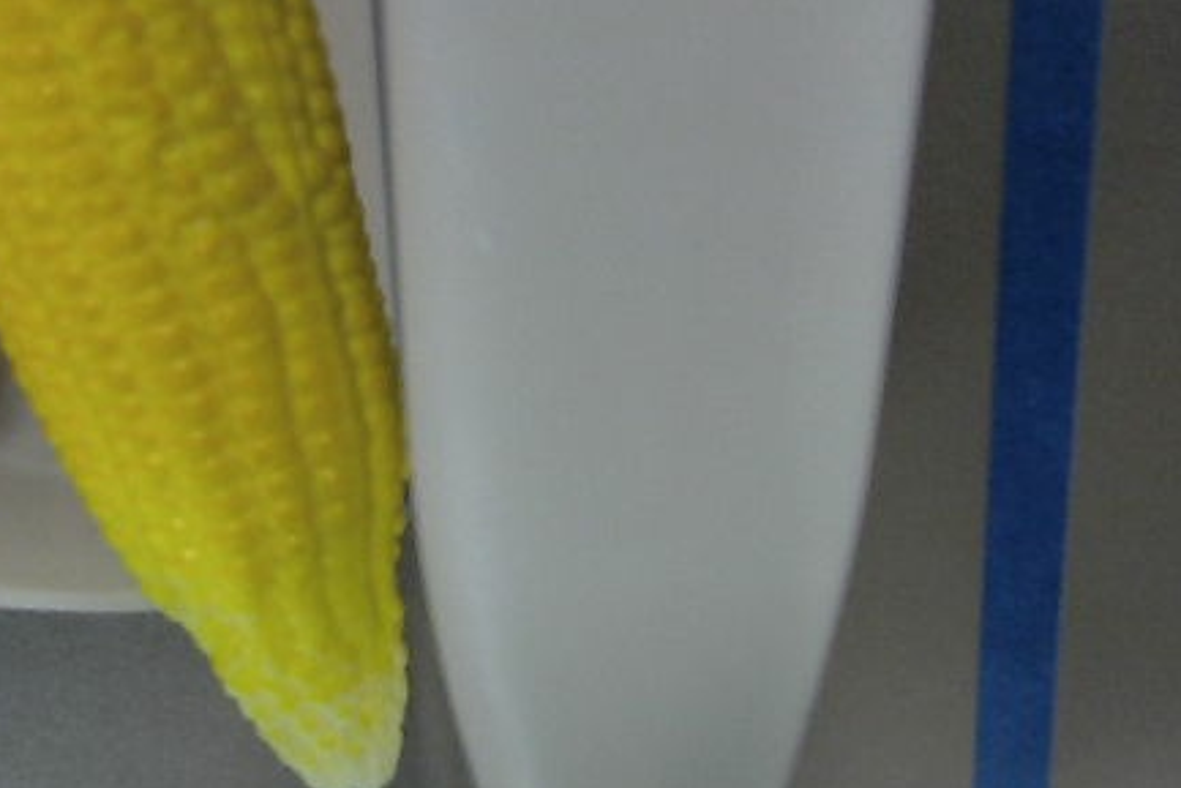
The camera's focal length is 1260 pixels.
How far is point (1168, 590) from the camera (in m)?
0.17
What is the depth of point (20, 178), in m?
0.12
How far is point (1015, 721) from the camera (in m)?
0.18
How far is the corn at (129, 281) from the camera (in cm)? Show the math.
True size ~ 4.1 cm
Edges: (7, 352), (347, 155)
Size in the image = sqrt((347 - 7)**2 + (352 - 155)**2) = 393 px
Depth = focal length * true size / size in the image = 1260 * 4.1 / 393 = 13.1 cm
